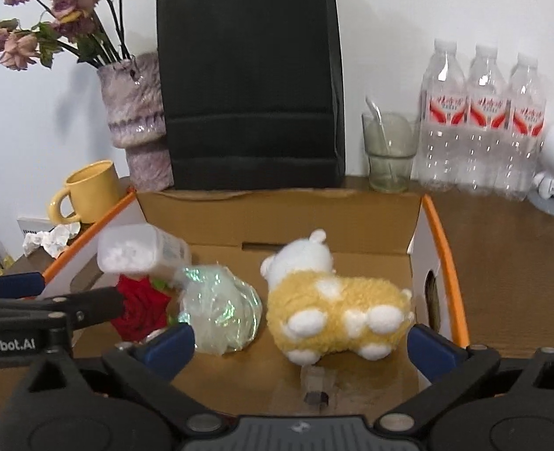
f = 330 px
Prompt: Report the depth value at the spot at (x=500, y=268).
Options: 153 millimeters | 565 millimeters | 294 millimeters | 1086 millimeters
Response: 294 millimeters

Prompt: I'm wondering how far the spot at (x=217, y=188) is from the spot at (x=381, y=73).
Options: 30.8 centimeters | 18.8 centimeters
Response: 30.8 centimeters

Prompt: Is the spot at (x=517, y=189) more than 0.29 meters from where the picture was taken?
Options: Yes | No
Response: Yes

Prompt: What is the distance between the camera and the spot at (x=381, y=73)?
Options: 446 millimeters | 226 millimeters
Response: 446 millimeters

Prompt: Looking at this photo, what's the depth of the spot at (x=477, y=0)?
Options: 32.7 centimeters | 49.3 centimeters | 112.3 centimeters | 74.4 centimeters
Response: 32.7 centimeters

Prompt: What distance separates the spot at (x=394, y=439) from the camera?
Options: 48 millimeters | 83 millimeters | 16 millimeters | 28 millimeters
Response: 48 millimeters

